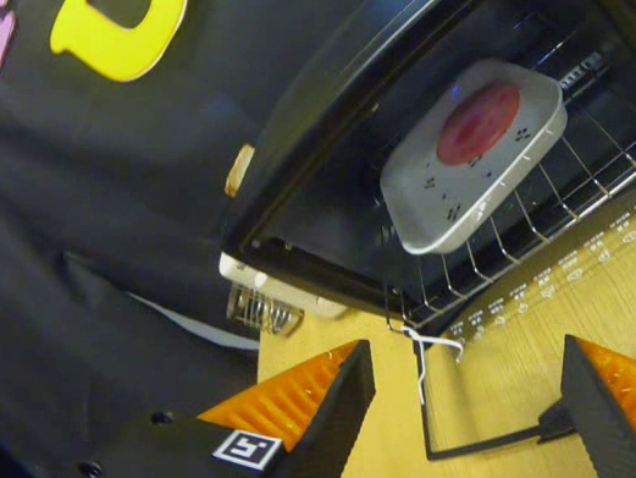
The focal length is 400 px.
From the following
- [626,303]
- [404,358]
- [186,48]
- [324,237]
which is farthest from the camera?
[186,48]

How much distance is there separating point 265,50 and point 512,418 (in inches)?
25.62

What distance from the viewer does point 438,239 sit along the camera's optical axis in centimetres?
23.6

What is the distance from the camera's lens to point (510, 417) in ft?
0.707

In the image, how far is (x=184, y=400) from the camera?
2.418 ft

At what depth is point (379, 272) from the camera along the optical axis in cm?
28.7

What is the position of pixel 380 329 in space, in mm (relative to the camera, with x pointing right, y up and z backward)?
(56, -101, -383)

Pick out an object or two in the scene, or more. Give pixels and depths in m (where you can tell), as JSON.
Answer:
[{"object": "grey square dish", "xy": [474, 153], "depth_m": 0.241}, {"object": "wire rack", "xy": [584, 183]}]

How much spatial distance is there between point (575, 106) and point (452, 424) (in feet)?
0.959

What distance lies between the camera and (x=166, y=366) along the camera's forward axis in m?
0.775

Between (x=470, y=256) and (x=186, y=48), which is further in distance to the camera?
(x=186, y=48)

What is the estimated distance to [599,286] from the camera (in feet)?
0.637

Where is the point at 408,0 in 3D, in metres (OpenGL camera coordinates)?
(0.032, 0.126, -0.153)

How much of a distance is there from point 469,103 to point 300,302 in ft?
0.966

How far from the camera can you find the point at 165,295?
909mm

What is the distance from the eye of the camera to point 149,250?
84.2 centimetres

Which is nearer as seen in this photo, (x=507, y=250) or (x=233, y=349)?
(x=507, y=250)

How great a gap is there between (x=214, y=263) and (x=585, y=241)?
775mm
